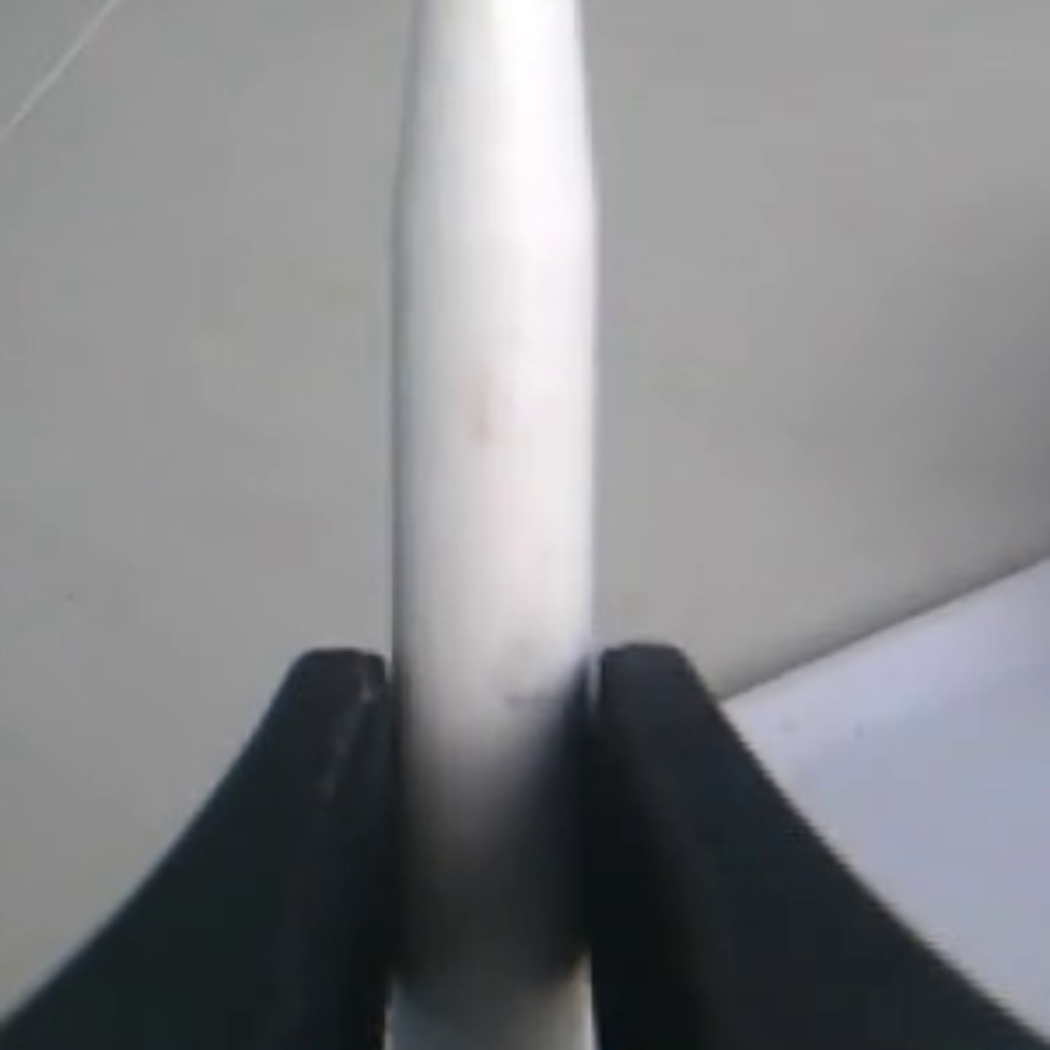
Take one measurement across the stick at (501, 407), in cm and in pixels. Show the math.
Actual span: about 1.3 cm
Opposite edges: (393, 407), (596, 407)
Span in pixels = 596 - 393 = 203 px
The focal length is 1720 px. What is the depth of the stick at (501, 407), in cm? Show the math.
Depth = focal length * actual span / span in pixels = 1720 * 1.3 / 203 = 11.0 cm
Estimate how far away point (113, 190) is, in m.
0.79
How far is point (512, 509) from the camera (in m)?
0.11
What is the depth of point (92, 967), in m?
0.08
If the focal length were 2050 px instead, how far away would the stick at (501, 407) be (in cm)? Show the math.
Depth = focal length * actual span / span in pixels = 2050 * 1.3 / 203 = 13.1 cm
